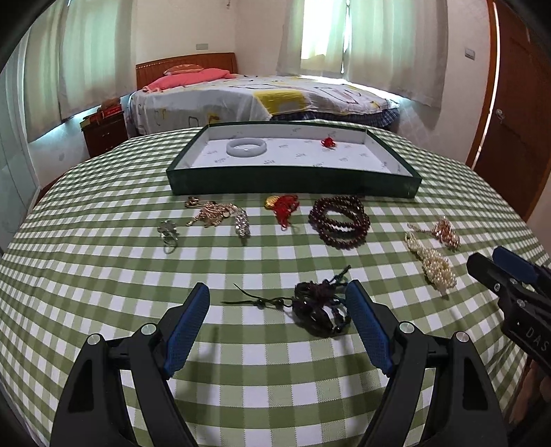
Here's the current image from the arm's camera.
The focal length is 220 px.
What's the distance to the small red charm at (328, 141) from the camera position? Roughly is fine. 0.36 metres
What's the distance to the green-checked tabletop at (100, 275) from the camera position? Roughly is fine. 0.15 metres
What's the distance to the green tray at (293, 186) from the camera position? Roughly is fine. 0.24 metres
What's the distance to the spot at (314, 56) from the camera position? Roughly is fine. 1.52 metres
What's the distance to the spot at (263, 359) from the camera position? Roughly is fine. 0.11 metres
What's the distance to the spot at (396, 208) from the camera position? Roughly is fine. 0.24 metres
